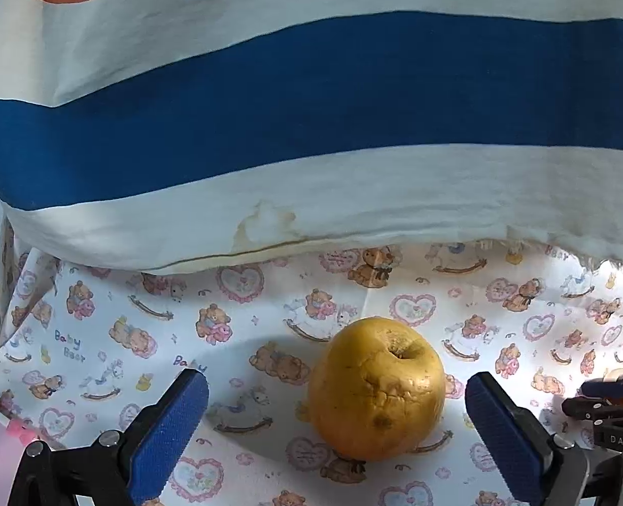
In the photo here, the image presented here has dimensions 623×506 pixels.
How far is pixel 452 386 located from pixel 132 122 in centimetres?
29.2

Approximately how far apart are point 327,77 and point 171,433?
0.146m

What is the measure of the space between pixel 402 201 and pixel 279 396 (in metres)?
0.164

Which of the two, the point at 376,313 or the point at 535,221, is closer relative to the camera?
the point at 535,221

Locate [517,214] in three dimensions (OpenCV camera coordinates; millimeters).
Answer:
(91, -20, 117)

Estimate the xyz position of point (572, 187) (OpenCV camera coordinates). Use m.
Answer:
(0.108, -0.031, 0.095)

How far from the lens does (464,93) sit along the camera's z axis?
0.110 meters

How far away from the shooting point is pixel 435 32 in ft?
0.338

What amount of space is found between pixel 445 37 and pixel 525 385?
0.959ft

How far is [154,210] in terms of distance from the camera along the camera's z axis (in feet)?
0.449

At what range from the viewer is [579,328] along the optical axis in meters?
0.220

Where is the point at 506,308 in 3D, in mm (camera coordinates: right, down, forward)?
(162, 43, 219)

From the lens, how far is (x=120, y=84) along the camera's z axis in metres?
0.118

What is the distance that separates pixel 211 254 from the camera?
0.141m

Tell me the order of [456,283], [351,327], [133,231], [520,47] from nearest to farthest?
[520,47] < [133,231] < [351,327] < [456,283]

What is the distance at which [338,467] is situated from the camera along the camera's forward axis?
0.163 m

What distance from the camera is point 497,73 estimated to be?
102 millimetres

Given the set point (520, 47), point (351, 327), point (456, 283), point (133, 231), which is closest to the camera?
point (520, 47)

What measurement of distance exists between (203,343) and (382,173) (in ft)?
0.632

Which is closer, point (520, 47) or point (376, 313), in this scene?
point (520, 47)

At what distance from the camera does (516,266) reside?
0.649 ft

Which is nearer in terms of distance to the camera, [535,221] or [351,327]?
[535,221]

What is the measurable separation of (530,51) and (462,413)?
250 mm
